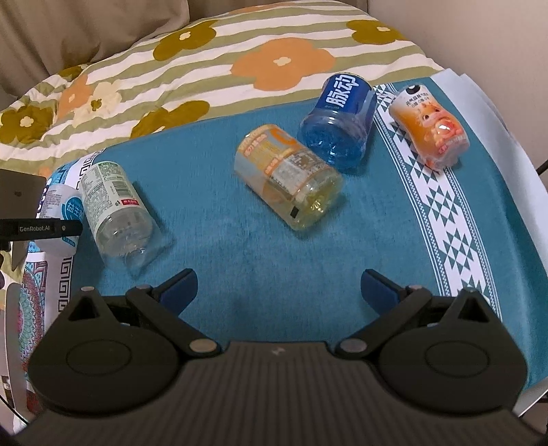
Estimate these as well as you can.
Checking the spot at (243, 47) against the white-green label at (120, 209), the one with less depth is the white-green label at (120, 209).
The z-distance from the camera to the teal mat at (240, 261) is 22.4 centimeters.
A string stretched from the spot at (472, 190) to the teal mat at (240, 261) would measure 26.2 centimeters.
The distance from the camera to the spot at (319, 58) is 64.3 centimeters.
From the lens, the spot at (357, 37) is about 68.6 centimeters away.
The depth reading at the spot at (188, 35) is 78.7 centimeters.
